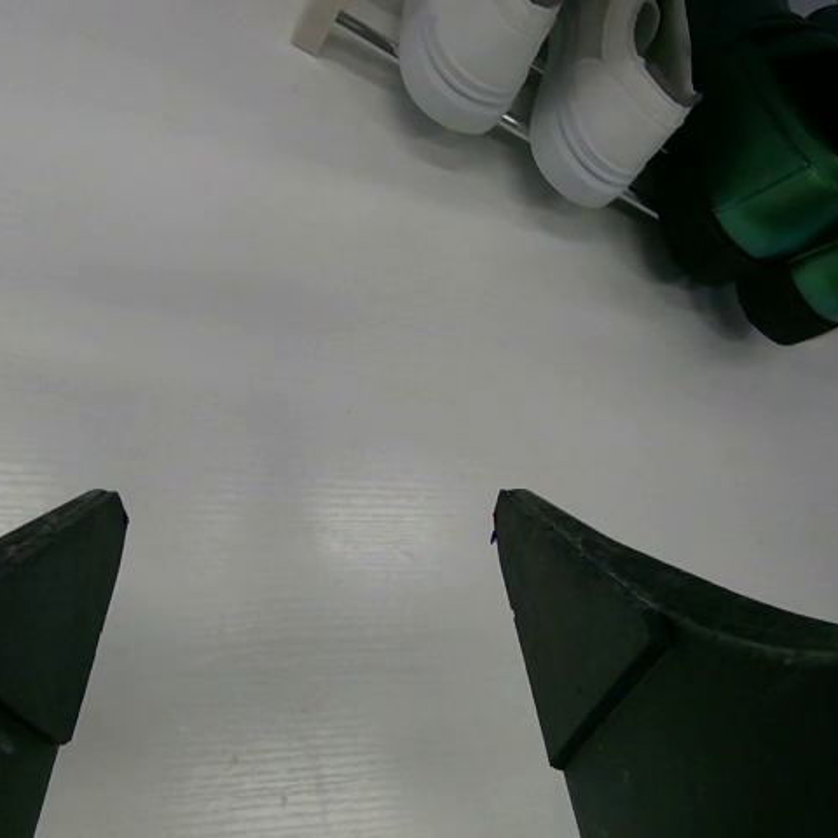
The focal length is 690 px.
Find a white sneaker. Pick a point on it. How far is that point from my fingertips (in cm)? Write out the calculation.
Where the fingertips would meet: at (308, 503), depth ≈ 14.9 cm
White sneaker: at (467, 51), depth ≈ 35.2 cm
Ahead = object depth − fingertip depth = 35.2 − 14.9 = 20.3 cm
Right of the fingertips ≈ 7.4 cm
Down from the fingertips ≈ -21.2 cm
Distance = √(ahead² + right² + down²) = √(20.3² + 7.4² + (-21.2)²) = 30.3 cm
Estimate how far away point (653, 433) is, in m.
0.45
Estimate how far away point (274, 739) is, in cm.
31.3
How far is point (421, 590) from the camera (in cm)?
35.9
